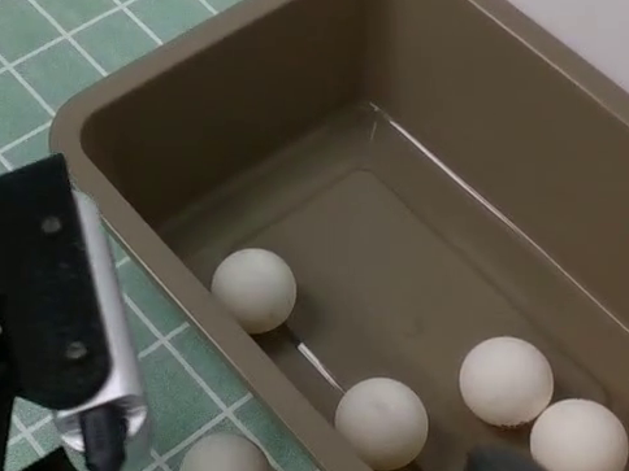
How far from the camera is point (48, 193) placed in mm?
338

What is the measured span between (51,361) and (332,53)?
33.6 cm

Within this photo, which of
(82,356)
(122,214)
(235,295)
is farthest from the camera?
(235,295)

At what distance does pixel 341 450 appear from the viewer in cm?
43.1

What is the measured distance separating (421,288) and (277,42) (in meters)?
0.14

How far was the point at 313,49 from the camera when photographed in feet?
1.96

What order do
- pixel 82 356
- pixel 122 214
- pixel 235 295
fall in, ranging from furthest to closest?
pixel 235 295
pixel 122 214
pixel 82 356

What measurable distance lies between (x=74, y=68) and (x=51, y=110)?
0.03m

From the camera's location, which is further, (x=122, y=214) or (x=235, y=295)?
(x=235, y=295)

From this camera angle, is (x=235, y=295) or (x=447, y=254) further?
(x=447, y=254)

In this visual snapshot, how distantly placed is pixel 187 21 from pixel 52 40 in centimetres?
7.9

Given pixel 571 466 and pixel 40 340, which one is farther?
pixel 571 466

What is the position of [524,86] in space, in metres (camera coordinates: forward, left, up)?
(0.566, -0.097, 0.070)

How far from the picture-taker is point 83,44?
0.66m

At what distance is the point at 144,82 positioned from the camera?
0.53 m

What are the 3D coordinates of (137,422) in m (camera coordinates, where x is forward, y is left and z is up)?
(0.315, 0.048, -0.051)

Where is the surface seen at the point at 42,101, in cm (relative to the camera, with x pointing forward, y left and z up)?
(63.0, 14.8, 7.3)

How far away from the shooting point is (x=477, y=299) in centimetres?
58.8

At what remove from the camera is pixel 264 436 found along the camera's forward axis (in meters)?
0.53

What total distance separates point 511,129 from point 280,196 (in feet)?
0.39

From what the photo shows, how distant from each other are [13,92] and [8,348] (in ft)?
1.09

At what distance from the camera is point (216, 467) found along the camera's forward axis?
19.07 inches

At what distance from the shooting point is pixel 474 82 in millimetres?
587
